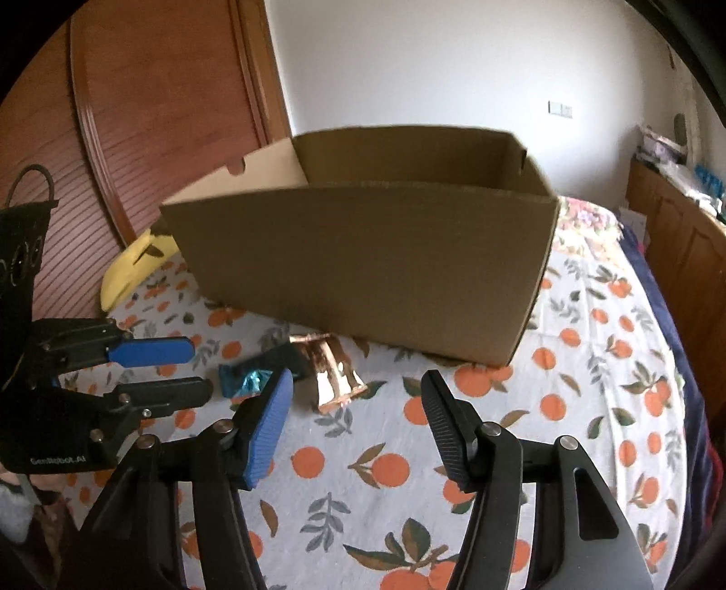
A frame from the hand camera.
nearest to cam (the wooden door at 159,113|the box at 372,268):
the box
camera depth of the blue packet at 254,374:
184 mm
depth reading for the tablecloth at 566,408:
136 mm
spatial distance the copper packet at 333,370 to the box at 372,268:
72 mm
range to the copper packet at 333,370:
179 mm
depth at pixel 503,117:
1284 mm
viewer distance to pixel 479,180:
290 mm
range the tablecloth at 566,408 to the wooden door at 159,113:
1064 mm
